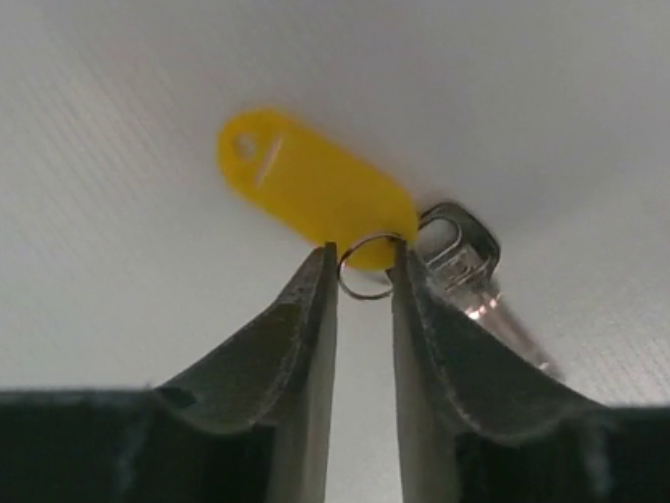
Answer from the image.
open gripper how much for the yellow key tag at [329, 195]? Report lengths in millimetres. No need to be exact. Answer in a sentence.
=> To fit around the yellow key tag at [329, 195], the fingers should spread 22 millimetres.
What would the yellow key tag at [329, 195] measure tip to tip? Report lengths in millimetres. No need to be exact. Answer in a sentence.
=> Measured end to end, the yellow key tag at [329, 195] is approximately 44 millimetres.
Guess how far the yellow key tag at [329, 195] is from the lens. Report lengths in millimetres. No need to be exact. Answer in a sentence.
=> In camera coordinates, the yellow key tag at [329, 195] has a depth of 154 millimetres.
